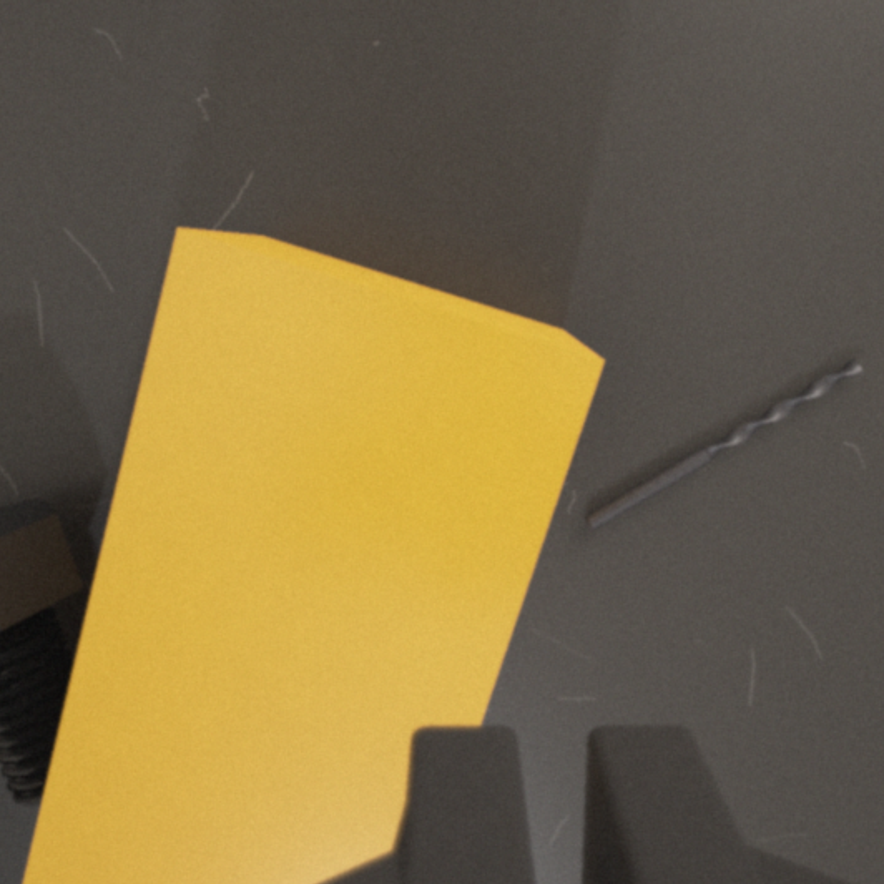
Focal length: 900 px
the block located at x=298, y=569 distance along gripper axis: 0.05 meters
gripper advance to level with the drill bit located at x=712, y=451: 0.10 meters
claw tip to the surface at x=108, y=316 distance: 0.14 meters
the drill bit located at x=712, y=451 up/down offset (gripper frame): 0.02 meters up
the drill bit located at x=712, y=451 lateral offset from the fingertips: 0.04 meters right
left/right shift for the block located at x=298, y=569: 0.03 meters left
